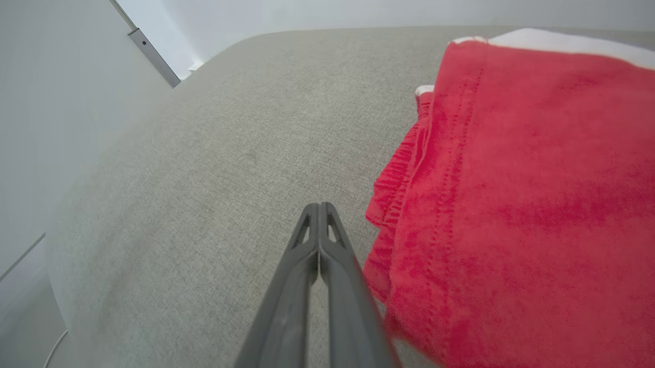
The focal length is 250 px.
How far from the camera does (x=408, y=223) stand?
0.309 ft

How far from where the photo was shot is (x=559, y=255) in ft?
0.246

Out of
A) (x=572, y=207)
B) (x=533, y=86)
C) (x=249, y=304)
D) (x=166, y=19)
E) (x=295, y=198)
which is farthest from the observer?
(x=166, y=19)

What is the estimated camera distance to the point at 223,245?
0.605 ft

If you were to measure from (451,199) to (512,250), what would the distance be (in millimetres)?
26

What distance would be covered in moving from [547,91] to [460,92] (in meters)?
0.033

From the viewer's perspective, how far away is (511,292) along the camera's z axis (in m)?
0.074

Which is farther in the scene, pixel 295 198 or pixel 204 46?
pixel 204 46

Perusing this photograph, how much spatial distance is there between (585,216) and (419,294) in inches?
2.32

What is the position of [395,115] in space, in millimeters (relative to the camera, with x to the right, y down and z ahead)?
(53, -69, 196)

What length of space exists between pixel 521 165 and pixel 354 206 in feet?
0.292

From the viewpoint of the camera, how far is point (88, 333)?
18.9 cm

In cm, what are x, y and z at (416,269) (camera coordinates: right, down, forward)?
(3.0, 2.2, 8.5)

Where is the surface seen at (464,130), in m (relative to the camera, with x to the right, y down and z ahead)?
(0.058, -0.031, 0.106)

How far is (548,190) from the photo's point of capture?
0.084 meters

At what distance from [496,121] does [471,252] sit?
0.060 meters

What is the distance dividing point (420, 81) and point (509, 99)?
0.126m

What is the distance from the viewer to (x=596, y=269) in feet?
0.231

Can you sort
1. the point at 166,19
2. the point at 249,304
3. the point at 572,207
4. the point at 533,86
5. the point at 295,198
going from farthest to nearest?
1. the point at 166,19
2. the point at 295,198
3. the point at 249,304
4. the point at 533,86
5. the point at 572,207

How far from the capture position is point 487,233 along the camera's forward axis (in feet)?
0.269

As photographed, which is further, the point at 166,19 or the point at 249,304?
the point at 166,19

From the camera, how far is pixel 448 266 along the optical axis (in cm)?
8.1

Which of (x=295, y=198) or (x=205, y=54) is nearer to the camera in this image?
(x=295, y=198)
